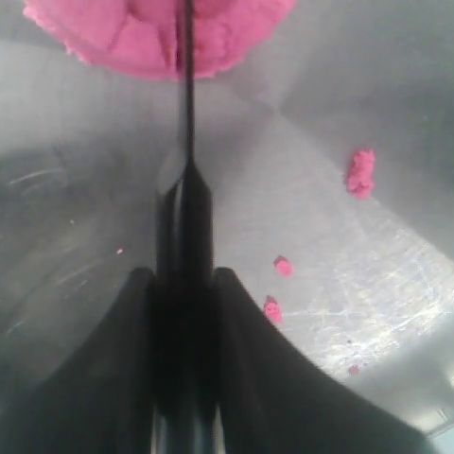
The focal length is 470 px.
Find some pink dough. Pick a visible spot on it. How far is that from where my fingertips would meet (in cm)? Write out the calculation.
Where the fingertips would meet: pixel (184, 338), depth ≈ 12.0 cm
Pink dough: pixel (359, 180), depth ≈ 14.4 cm
Ahead = object depth - fingertip depth = 14.4 - 12.0 = 2.4 cm
Right of the fingertips ≈ 5.4 cm
Down from the fingertips ≈ -4.2 cm
Distance = √(ahead² + right² + down²) = √(2.4² + 5.4² + (-4.2)²) = 7.2 cm
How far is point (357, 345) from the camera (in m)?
0.165
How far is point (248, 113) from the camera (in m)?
0.132
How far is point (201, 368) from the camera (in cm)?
10.5
